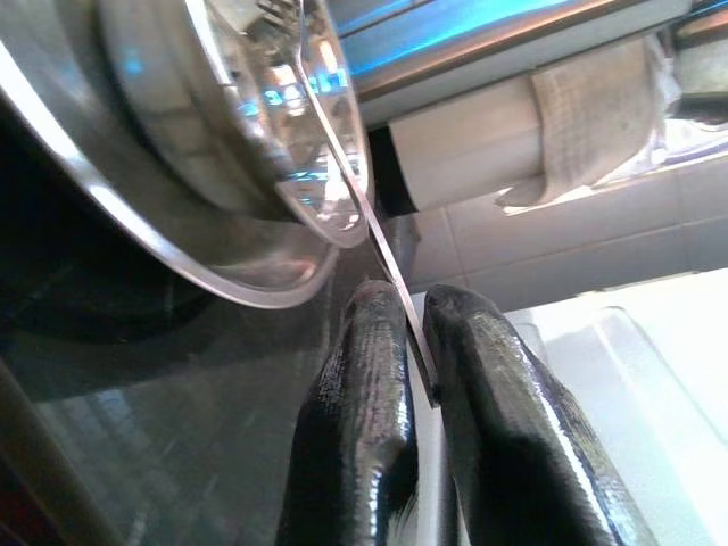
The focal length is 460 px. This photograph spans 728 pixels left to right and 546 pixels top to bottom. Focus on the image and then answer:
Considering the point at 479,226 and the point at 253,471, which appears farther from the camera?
the point at 479,226

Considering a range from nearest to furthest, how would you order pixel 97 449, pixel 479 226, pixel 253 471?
pixel 97 449 → pixel 253 471 → pixel 479 226

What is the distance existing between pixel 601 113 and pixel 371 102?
0.252 meters

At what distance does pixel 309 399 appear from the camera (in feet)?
0.217

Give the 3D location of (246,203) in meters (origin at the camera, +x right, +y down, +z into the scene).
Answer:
(-0.039, -0.022, 0.149)

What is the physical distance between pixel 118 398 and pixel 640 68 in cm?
46.7

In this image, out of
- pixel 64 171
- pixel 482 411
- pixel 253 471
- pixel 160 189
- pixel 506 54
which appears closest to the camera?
pixel 482 411

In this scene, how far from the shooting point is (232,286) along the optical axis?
118 millimetres

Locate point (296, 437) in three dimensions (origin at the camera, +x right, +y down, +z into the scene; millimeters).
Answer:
(-10, 23, 63)

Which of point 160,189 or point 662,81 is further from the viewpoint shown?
point 662,81

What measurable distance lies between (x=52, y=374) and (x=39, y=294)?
2.0 centimetres

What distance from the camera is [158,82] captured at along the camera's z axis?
0.129 metres

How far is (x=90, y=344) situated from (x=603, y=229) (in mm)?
657

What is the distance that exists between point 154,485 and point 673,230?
699 millimetres

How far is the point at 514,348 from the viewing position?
7.0 centimetres

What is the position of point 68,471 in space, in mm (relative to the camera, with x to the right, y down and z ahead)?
(-72, 49, 110)

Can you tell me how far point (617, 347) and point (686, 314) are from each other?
2.97 inches

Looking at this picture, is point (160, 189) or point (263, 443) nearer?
point (160, 189)

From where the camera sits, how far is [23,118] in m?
0.092

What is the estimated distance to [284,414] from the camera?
0.676ft

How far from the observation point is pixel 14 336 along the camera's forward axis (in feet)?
0.346

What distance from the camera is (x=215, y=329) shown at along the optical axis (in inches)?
6.83

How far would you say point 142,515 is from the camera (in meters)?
0.125
